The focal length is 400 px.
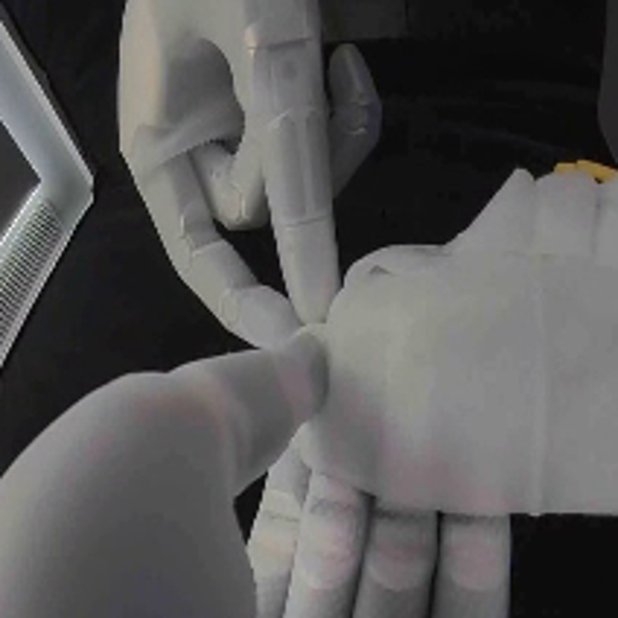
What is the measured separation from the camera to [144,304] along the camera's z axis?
3.456ft

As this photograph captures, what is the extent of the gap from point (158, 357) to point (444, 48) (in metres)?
1.000

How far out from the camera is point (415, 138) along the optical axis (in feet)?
3.502

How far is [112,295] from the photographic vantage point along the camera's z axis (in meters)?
1.123

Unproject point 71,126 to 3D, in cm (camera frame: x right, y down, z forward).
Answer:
(-88.4, -63.6, 136.8)

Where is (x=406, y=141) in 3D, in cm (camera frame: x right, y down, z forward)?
(26.9, -36.2, 107.0)

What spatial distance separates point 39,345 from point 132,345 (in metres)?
0.448

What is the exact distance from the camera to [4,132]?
1.138m

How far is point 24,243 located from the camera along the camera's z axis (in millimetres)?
1222

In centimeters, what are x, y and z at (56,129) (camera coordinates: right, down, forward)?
(-91.9, -62.0, 131.7)

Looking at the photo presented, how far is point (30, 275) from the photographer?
123.9 centimetres

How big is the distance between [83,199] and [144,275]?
61.8 cm

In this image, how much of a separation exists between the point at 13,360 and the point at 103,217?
0.564 metres

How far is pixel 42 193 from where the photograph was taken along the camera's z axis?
129.4 cm

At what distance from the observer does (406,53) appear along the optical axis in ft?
3.507

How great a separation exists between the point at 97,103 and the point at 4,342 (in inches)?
31.59

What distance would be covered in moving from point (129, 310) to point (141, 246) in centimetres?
22.5

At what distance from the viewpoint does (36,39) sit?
1.162 meters
